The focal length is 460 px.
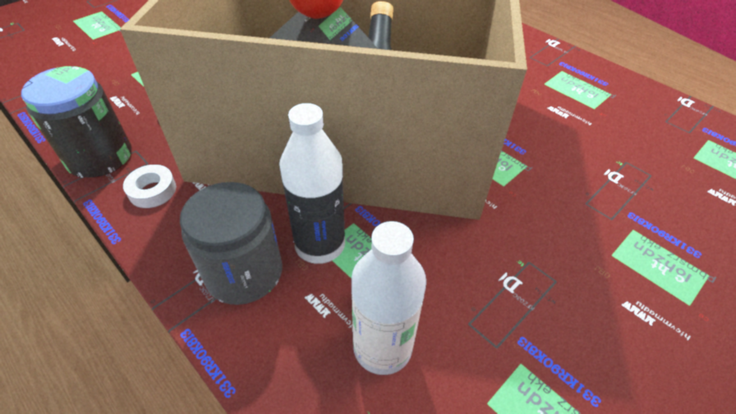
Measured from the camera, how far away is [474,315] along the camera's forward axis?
50.3 centimetres

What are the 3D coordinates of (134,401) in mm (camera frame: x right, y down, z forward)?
(-687, 571, 1351)

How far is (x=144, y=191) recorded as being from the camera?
58.8cm

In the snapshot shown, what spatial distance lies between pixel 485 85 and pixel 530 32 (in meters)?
0.549

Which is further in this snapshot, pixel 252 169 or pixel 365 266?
pixel 252 169

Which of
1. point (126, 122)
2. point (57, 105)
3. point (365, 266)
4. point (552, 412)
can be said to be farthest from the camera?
point (126, 122)

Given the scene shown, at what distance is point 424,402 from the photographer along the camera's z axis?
442mm

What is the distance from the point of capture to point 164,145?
0.673 metres

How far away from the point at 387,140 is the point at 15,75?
2.281 feet

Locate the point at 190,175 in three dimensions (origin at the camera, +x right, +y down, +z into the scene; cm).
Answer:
(-23.8, -4.2, 61.6)

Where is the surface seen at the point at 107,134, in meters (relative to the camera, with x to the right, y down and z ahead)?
(-0.339, -0.095, 0.598)

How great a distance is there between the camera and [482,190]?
1.802 feet

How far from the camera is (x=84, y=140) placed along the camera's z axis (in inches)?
22.77

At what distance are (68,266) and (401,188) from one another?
157.1 centimetres

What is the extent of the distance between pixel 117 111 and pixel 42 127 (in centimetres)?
17.2

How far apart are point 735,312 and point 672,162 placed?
0.242 meters

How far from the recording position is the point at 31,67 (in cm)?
79.8

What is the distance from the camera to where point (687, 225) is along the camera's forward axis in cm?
58.9

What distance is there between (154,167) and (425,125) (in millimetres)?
371

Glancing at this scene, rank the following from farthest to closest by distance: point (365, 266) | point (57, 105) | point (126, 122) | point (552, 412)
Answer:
1. point (126, 122)
2. point (57, 105)
3. point (552, 412)
4. point (365, 266)

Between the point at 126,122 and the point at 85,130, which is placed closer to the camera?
the point at 85,130

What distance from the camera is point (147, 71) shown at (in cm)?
49.4
